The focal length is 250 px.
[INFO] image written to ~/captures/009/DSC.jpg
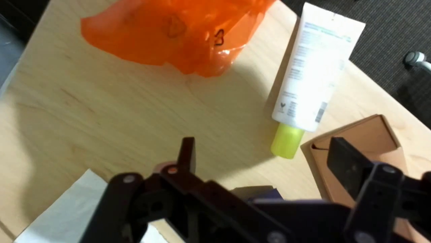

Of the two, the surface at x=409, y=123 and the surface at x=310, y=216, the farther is the surface at x=409, y=123.
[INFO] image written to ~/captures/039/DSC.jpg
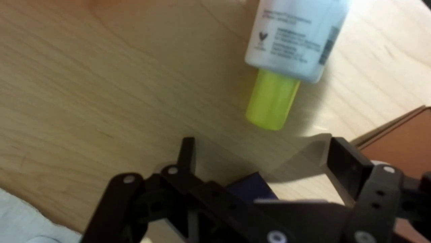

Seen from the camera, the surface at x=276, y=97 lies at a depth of 0.121 meters.
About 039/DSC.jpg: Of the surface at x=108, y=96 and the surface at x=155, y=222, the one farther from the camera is the surface at x=155, y=222.
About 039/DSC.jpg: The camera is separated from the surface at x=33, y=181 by 0.165 meters.
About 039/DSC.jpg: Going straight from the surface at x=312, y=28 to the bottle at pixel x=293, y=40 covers 0.009 meters.
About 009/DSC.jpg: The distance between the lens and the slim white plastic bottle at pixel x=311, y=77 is 0.199 meters.
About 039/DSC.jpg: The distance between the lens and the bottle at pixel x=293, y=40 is 0.109 meters.
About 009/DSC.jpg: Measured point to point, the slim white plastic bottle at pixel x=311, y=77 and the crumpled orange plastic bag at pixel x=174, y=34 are 0.116 meters apart.
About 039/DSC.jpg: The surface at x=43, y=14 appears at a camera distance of 0.125 meters.
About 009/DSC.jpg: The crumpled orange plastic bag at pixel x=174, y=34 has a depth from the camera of 0.202 meters.
